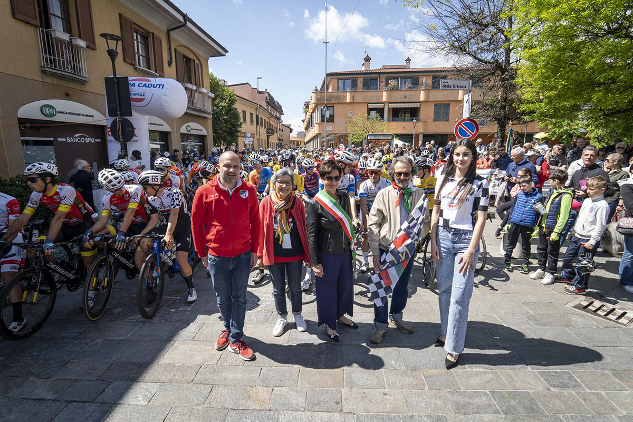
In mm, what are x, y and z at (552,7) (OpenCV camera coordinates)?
(6436, -5559, 8367)

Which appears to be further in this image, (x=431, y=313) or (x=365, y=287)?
(x=365, y=287)

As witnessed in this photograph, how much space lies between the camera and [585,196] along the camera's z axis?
5.44 metres

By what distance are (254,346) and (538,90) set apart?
11.6 m

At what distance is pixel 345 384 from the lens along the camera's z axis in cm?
285

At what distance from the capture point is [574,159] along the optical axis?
10.2 metres

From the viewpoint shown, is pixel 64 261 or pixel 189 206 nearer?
pixel 64 261

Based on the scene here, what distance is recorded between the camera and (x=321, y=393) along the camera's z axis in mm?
2744

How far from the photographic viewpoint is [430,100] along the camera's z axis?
4025cm

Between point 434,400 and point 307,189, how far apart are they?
135 inches

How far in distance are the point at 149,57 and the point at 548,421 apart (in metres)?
17.3

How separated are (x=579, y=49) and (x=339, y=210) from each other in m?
9.60

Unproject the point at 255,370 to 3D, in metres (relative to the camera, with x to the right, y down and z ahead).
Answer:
(-0.61, 1.59, 3.07)

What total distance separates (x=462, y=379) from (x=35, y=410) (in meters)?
3.75

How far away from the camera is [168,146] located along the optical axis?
1595 cm

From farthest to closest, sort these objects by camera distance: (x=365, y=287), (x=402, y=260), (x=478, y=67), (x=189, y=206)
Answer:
(x=478, y=67)
(x=189, y=206)
(x=365, y=287)
(x=402, y=260)

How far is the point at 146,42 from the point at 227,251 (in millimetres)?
15104

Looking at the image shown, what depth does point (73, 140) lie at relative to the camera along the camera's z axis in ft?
33.5

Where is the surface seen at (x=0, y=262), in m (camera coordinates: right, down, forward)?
(-3.90, 0.64, 3.79)

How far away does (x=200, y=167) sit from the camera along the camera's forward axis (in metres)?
6.78

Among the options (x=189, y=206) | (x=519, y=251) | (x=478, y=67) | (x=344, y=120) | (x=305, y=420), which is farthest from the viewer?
(x=344, y=120)

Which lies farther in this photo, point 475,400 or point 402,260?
point 402,260

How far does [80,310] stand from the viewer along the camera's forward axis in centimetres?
434
